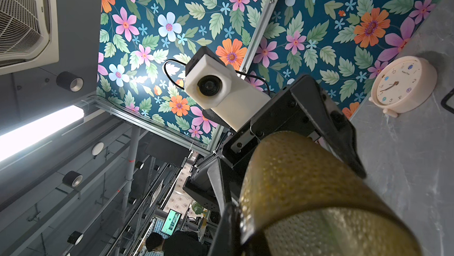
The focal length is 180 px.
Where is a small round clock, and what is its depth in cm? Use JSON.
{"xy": [404, 84], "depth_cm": 41.0}
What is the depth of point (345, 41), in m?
0.572
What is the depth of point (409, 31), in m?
0.534
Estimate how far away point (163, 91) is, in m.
0.731
